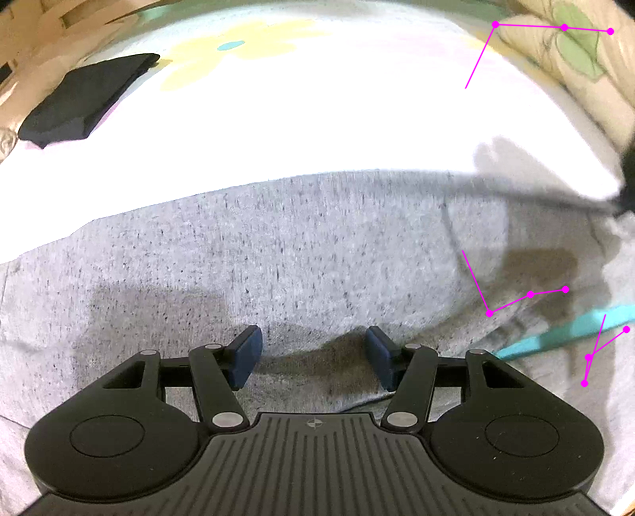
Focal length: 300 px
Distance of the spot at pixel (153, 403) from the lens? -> About 6.2 cm.
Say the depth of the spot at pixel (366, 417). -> About 6.2 cm.
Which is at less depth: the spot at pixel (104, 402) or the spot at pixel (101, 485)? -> The spot at pixel (101, 485).
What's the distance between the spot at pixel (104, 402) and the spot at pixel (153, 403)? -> About 1.4 cm.
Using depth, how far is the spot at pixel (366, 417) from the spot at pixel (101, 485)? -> About 5.9 cm.
